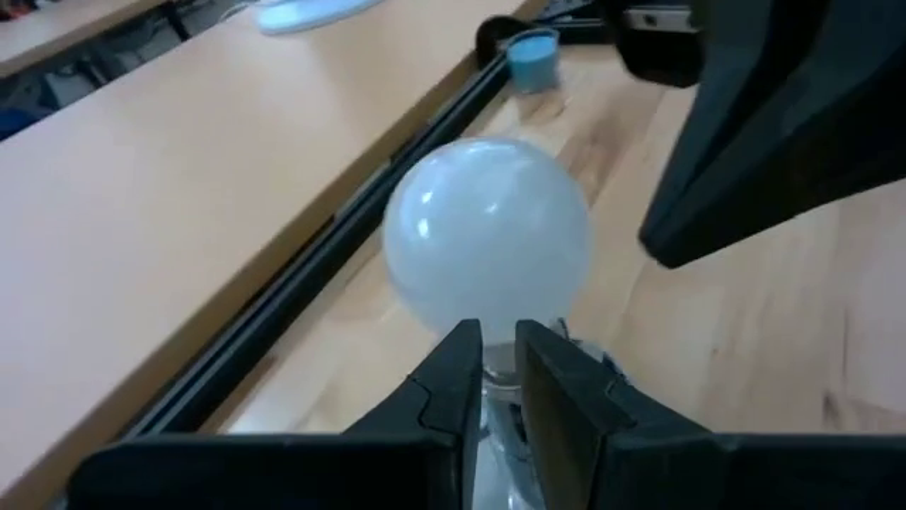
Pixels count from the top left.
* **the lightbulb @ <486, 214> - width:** 57 mm
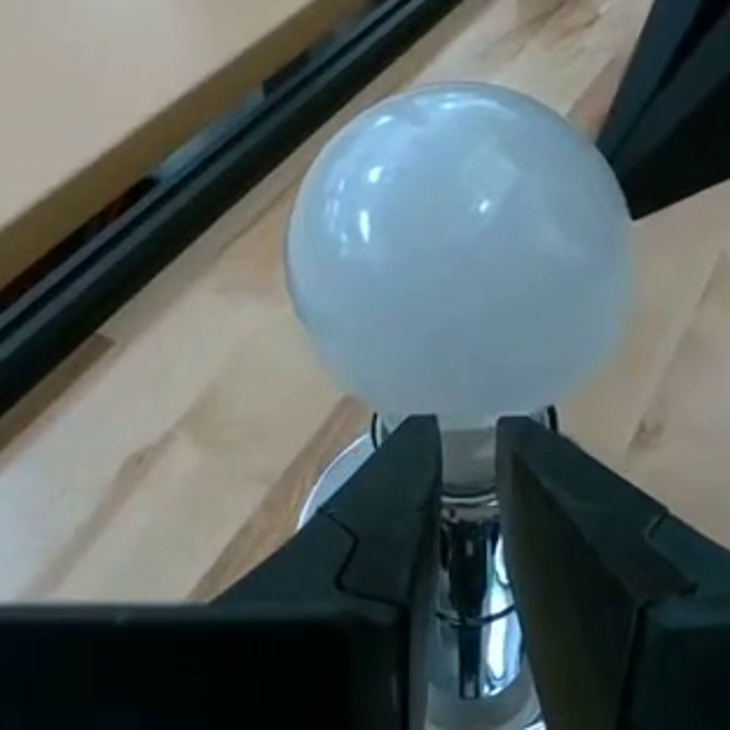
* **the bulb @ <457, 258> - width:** 50 mm
